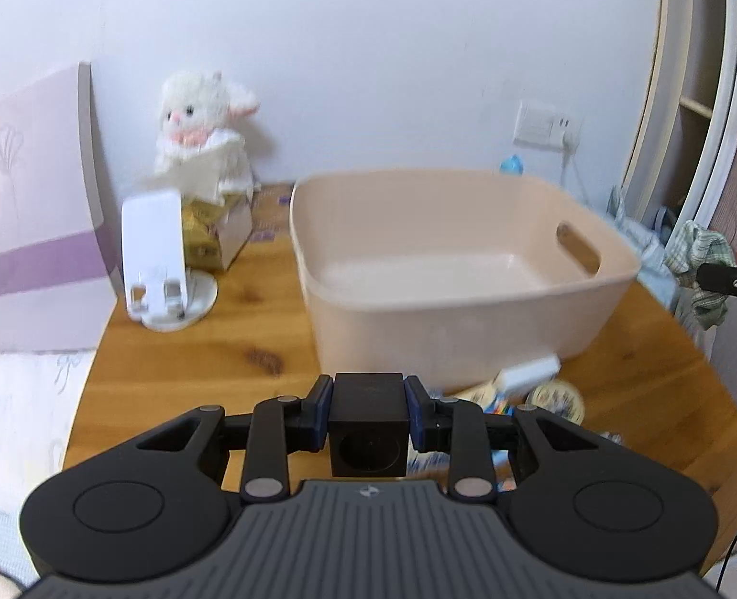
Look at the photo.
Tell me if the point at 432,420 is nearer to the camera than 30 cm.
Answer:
yes
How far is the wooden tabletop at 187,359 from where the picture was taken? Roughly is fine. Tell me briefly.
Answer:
30 cm or so.
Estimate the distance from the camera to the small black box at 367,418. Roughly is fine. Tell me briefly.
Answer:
I'd estimate 12 cm.
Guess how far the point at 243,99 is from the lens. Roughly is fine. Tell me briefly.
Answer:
Close to 43 cm.
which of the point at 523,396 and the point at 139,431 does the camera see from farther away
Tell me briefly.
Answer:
The point at 523,396 is more distant.
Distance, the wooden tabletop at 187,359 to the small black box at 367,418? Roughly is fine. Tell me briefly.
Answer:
~25 cm
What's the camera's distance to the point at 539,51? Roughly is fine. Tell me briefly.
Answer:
Roughly 50 cm.
